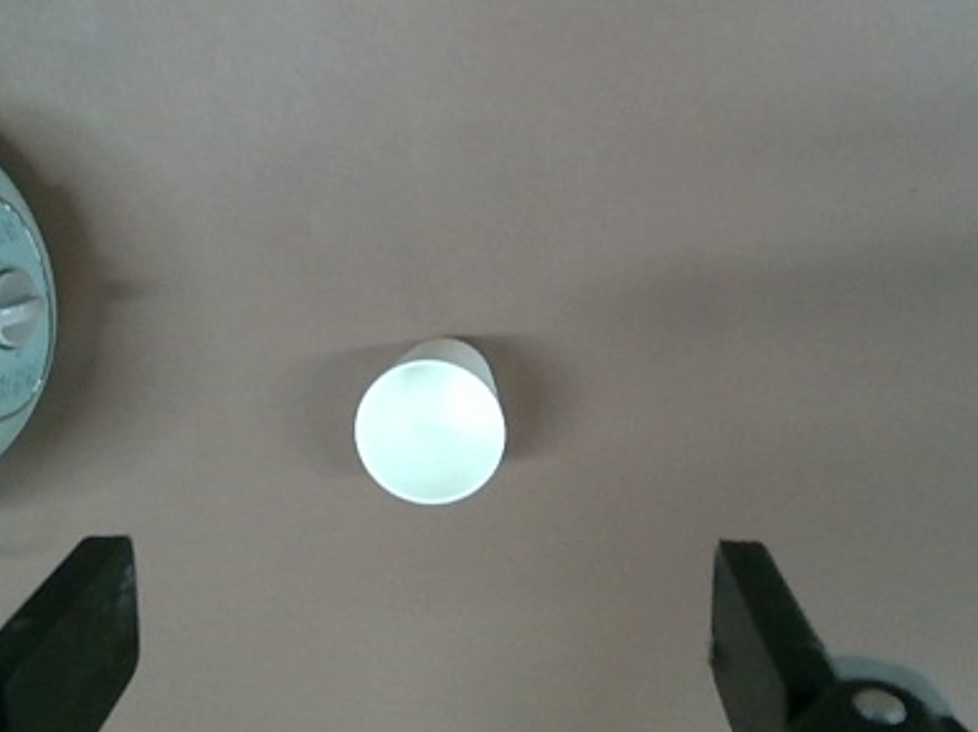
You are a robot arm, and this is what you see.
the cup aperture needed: 8.1 cm.
